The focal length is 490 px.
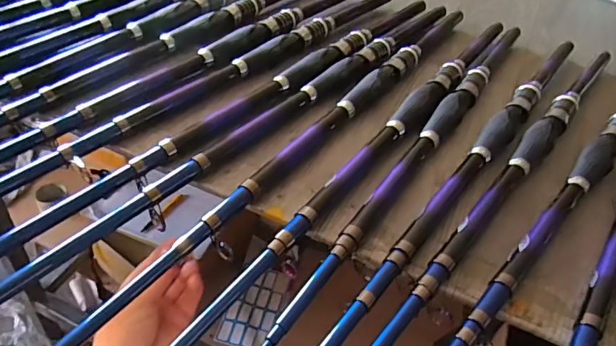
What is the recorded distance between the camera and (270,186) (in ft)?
1.50

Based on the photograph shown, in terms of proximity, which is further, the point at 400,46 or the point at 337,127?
the point at 400,46

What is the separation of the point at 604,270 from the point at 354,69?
33.7 cm

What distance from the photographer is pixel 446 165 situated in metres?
0.52

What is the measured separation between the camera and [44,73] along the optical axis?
541mm

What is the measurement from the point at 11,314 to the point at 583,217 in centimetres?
124.1

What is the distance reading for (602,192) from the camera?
20.03 inches

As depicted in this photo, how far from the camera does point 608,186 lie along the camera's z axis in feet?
1.70

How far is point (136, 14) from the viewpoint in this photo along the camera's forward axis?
2.155ft

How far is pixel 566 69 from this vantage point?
704mm

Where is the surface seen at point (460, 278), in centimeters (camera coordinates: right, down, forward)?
(12.8, 8.9, 41.2)

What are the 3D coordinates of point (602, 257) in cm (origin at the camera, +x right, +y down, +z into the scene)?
(25.2, 7.3, 42.9)

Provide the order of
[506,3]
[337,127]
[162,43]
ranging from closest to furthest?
[337,127] < [162,43] < [506,3]

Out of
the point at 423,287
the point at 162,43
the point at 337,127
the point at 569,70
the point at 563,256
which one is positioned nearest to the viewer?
the point at 423,287

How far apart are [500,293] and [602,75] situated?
1.506 ft

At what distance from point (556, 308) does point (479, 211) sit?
101mm

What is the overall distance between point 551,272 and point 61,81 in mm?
525

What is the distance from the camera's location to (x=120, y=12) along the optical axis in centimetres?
65.4

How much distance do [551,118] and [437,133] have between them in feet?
0.48

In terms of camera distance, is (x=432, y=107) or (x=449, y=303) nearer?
(x=449, y=303)

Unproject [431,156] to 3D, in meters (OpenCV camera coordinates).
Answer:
(0.131, -0.017, 0.527)

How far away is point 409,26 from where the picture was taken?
72.8cm

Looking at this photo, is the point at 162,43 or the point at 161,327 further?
the point at 162,43
